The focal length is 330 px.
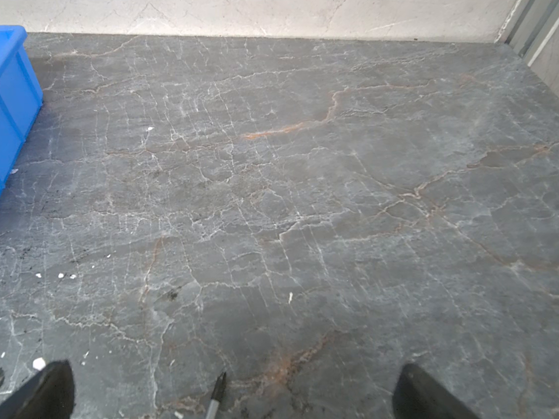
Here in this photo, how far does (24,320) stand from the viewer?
0.565 ft

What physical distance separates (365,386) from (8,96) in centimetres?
29.8

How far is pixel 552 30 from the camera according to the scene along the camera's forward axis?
0.396m

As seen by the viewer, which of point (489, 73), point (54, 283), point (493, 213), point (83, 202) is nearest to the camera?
point (54, 283)

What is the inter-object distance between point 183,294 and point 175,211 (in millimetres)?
58

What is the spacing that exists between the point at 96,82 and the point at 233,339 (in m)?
0.272

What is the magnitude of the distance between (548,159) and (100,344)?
1.136 ft

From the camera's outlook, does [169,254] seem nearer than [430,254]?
Yes

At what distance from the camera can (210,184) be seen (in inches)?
9.58

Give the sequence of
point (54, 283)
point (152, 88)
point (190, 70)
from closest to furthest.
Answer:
point (54, 283), point (152, 88), point (190, 70)

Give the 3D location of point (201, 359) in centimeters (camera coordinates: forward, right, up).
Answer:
(17.4, -4.2, -7.2)

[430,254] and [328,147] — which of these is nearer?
[430,254]

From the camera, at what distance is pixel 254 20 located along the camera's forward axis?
405 mm

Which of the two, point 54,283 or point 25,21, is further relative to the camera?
point 25,21

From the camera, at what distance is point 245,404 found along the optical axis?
0.543ft

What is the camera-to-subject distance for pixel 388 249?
0.227 m

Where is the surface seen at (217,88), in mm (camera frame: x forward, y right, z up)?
(316, -63, 112)

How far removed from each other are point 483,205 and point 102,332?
0.261m

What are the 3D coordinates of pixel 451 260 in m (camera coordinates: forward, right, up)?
(0.227, 0.106, -0.029)

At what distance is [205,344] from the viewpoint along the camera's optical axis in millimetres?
178

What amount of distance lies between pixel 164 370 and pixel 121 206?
10.9 cm

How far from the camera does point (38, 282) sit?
185 mm

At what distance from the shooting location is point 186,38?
0.369 m
